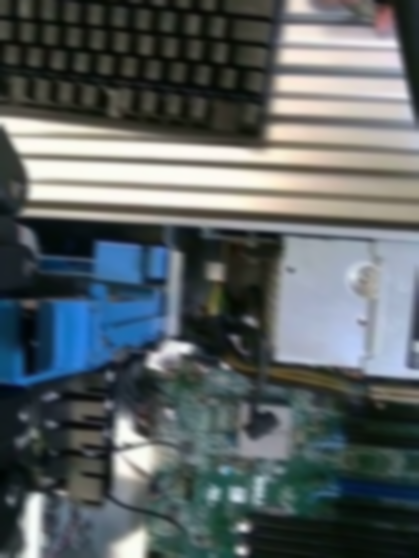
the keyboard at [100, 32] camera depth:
367 millimeters
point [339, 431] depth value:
371 millimeters
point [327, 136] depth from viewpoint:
392 millimeters
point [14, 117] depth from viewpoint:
404 millimeters
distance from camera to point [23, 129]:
404 millimeters
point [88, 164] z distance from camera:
402 millimeters
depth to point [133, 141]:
400 millimeters
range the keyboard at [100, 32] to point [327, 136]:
201 millimeters
